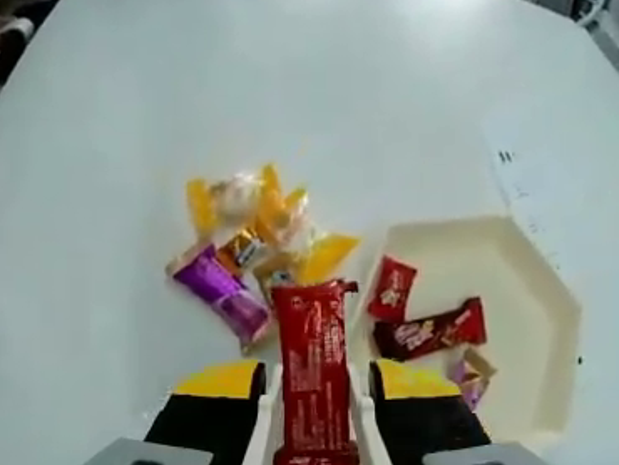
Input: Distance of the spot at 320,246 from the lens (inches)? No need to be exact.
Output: 10 in.
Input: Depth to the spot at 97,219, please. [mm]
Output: 252 mm.
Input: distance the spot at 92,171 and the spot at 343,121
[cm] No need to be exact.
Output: 24 cm.
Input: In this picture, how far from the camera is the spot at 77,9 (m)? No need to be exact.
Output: 0.38 m.
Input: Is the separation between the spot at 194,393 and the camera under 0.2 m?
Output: Yes.
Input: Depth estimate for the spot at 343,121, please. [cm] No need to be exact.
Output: 33 cm.
